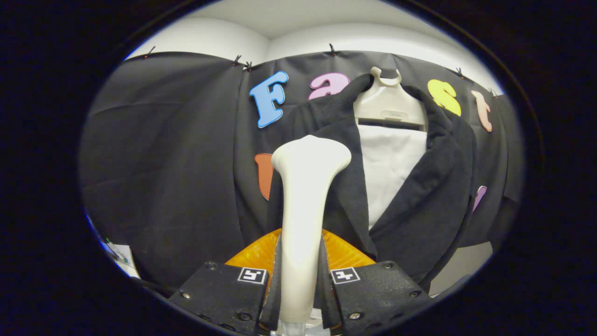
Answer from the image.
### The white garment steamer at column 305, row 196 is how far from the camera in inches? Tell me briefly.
5 in.

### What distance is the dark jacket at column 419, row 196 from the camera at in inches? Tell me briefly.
I'd say 6 in.

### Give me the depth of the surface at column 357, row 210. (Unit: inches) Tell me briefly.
Roughly 8 in from the viewpoint.

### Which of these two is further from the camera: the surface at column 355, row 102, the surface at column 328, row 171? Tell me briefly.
The surface at column 355, row 102, by depth.

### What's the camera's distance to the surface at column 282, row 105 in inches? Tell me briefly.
28 in, roughly.

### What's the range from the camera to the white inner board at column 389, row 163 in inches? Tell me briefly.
That's 8 in.

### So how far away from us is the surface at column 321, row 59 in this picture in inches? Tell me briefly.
Looks like 24 in.

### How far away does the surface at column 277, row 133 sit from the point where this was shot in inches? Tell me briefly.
Somewhere near 28 in.

